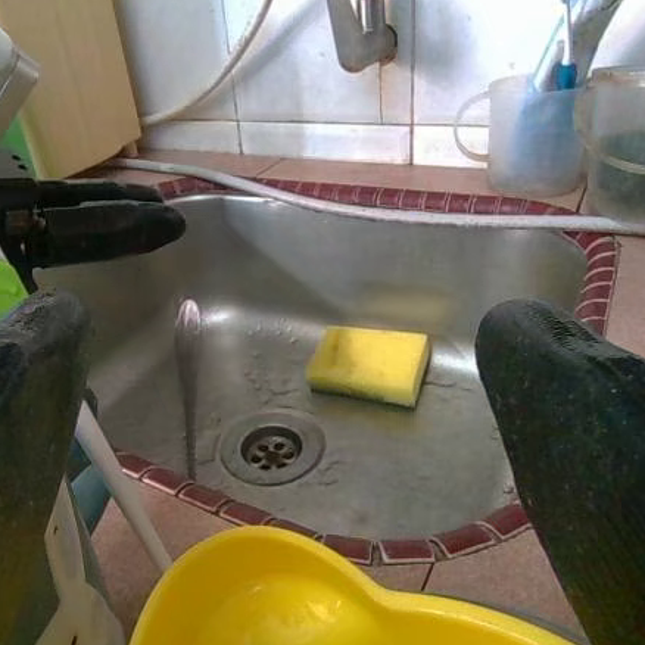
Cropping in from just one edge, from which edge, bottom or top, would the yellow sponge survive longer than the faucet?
top
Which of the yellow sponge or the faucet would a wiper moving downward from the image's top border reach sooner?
the faucet
